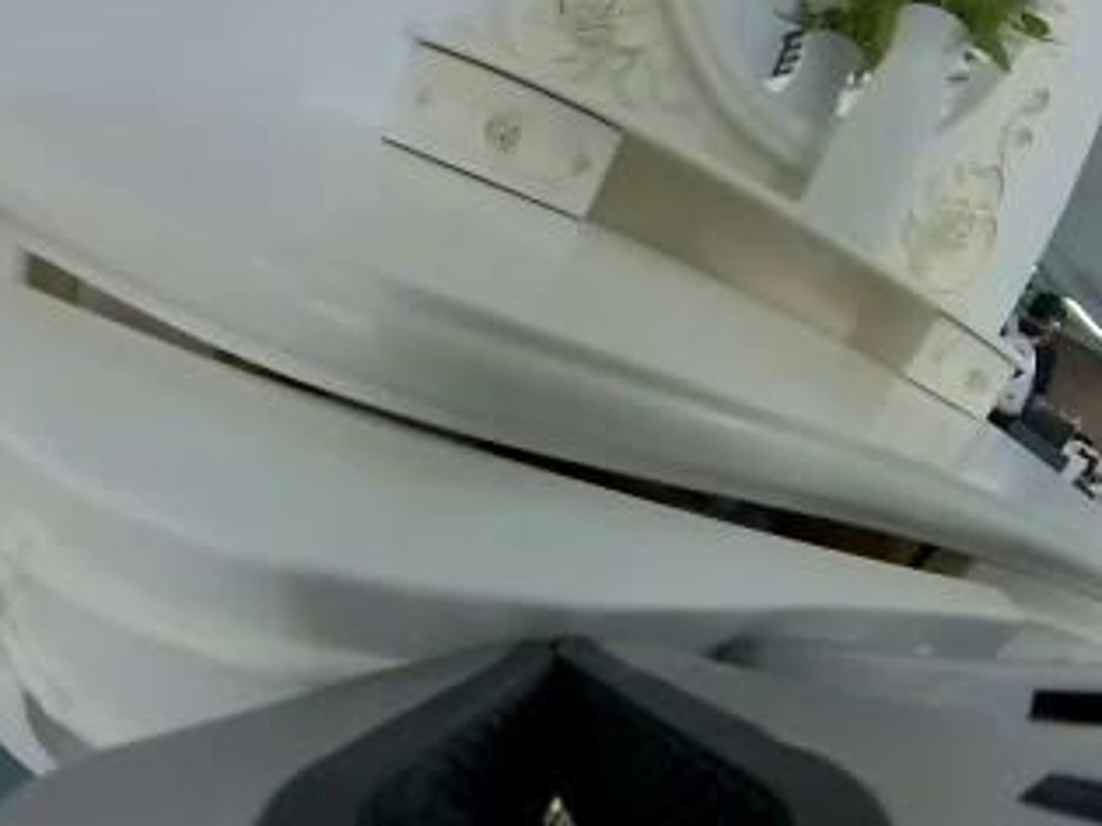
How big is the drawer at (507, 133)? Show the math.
Actual size ≈ 16.1 cm
Edges: (403, 91), (604, 173)
Apparent size = √((604 − 403)² + (173 − 91)²) = 217 px
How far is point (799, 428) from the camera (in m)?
0.149
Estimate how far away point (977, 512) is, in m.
0.185
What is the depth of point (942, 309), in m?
0.450
